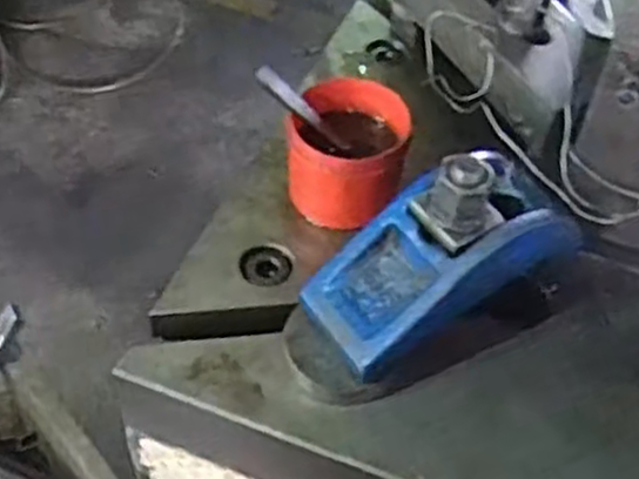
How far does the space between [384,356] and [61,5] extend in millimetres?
1885

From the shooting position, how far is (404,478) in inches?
18.55

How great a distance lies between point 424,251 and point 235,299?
0.131 meters

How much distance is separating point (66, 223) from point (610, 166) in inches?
54.30

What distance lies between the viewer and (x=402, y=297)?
0.486 m

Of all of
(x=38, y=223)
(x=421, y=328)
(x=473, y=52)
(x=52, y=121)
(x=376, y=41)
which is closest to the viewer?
(x=421, y=328)

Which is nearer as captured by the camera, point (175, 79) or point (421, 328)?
point (421, 328)

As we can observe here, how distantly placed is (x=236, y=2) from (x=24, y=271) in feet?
2.806

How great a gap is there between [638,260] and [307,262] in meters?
0.209

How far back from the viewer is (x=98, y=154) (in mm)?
1822

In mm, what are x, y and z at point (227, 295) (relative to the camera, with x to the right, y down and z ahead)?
(-58, 35, 544)

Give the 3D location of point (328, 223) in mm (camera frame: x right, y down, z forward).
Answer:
(6, -11, 583)

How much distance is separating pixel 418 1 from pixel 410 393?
334 millimetres

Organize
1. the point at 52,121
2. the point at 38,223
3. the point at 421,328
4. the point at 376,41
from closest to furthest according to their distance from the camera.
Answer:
the point at 421,328 < the point at 376,41 < the point at 38,223 < the point at 52,121

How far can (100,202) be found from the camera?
62.32 inches

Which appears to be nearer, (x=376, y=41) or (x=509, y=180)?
(x=509, y=180)

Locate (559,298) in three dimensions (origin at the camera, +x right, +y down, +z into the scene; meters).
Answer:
(0.153, 0.038, 0.548)

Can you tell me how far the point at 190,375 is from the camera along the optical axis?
504mm

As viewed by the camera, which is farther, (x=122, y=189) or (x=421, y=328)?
(x=122, y=189)

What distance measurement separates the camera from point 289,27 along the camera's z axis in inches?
79.68

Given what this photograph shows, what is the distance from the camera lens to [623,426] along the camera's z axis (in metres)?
0.500

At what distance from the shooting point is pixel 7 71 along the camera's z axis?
77.78 inches

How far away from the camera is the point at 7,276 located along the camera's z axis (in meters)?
1.670
